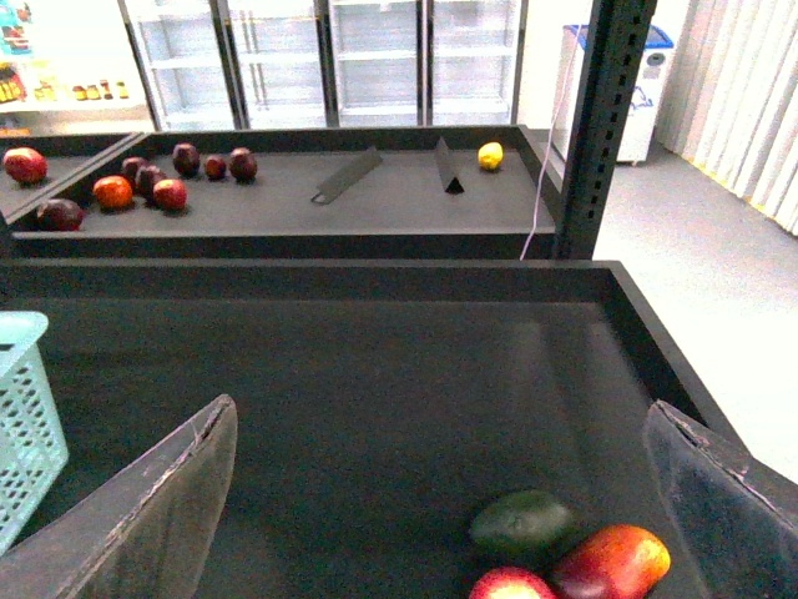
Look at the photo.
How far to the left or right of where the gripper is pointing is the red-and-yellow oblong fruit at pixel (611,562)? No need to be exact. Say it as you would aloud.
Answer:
right seventeen centimetres
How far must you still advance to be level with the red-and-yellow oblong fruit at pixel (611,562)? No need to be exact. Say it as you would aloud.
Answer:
eighteen centimetres
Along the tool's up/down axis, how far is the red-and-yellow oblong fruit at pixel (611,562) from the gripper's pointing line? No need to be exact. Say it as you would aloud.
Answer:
down thirty-three centimetres
